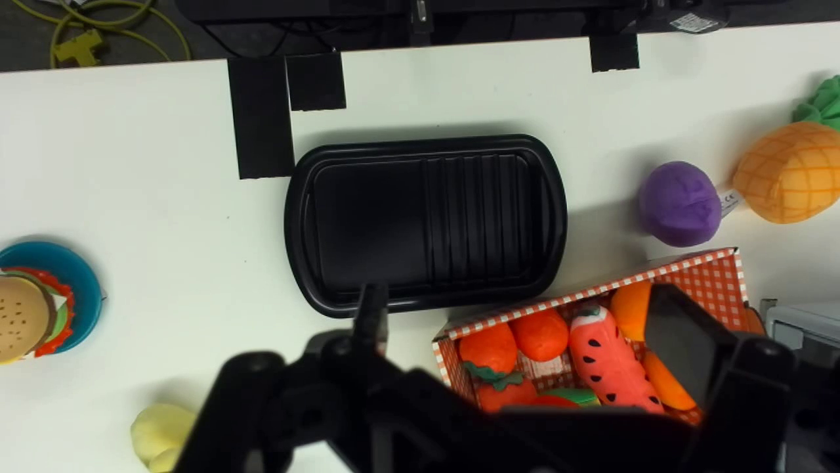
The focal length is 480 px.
The actual length of the black tray located at (430, 217) is close to 0.260 m.
The black tray located at (430, 217) has a width of 0.156 m.
The scene depth at the black tray located at (430, 217) is 0.465 m.
The scene depth at the orange-red checked basket located at (707, 273) is 0.438 m.
The distance separating the leaf-topped red toy located at (608, 366) and the black tray located at (430, 217) is roughly 0.215 m.
